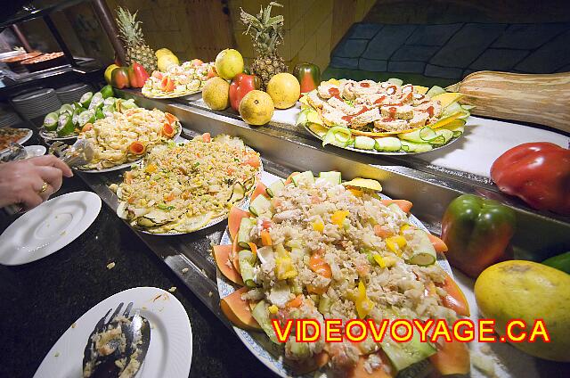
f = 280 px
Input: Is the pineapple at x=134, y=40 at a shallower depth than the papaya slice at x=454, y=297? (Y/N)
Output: N
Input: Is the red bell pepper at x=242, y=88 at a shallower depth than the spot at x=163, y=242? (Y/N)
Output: N
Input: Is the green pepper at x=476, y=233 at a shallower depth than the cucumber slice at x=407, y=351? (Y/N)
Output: N
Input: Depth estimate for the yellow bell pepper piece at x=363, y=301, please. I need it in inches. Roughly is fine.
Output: 12
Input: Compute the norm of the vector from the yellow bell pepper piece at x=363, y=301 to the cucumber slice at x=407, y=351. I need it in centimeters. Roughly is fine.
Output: 6
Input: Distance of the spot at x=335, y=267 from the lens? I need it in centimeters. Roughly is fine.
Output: 34
